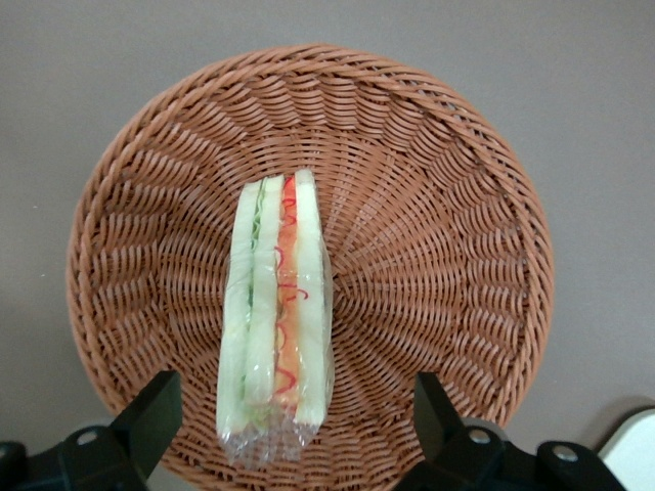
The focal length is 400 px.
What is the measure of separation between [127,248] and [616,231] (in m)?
0.343

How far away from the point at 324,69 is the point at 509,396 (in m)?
0.225

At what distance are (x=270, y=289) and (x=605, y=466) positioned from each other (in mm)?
145

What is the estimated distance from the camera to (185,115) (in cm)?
22.6

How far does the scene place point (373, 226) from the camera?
271 mm

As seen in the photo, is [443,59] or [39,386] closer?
[443,59]

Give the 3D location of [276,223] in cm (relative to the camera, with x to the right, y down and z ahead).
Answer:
(-2.9, -1.5, 21.9)

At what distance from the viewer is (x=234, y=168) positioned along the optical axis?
26.7cm

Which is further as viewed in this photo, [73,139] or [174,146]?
[73,139]

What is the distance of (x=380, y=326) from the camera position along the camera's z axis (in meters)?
0.285

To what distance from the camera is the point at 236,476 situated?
0.271m

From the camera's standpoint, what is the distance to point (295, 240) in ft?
0.698

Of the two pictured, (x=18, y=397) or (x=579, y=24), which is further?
(x=18, y=397)

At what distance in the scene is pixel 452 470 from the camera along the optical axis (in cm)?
8.8

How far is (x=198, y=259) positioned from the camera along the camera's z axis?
0.906ft

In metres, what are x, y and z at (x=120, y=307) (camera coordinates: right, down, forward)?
(-0.138, 0.037, 0.259)

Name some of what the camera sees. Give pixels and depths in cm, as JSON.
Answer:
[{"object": "round reddish-brown wicker basket", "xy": [430, 205], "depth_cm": 27.0}]

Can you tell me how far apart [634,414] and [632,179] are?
183 mm
